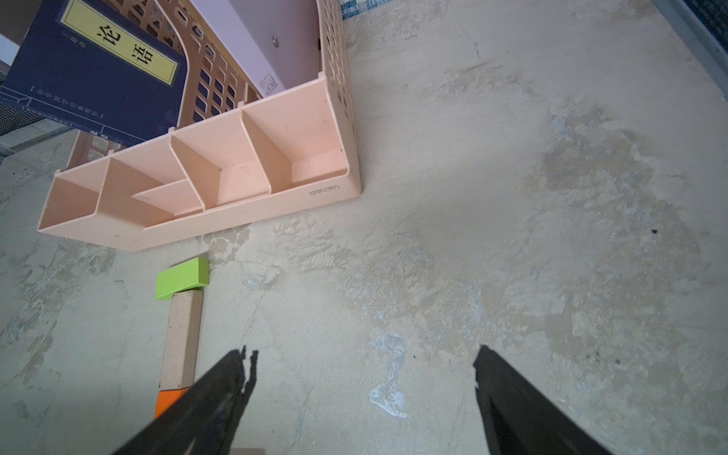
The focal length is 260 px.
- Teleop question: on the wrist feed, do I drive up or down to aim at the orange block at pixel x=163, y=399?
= down
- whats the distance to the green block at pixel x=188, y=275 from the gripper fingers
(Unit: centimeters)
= 27.8
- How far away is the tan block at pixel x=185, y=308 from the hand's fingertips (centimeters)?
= 26.7
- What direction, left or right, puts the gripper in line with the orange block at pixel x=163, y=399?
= left
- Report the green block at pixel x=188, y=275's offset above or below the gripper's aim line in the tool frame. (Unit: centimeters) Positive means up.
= -9.0
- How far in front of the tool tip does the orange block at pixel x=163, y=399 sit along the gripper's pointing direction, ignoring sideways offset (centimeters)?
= 9.1
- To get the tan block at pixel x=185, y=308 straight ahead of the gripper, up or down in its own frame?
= down
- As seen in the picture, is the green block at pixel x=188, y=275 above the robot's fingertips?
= yes
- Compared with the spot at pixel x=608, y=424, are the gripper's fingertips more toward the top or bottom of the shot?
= top
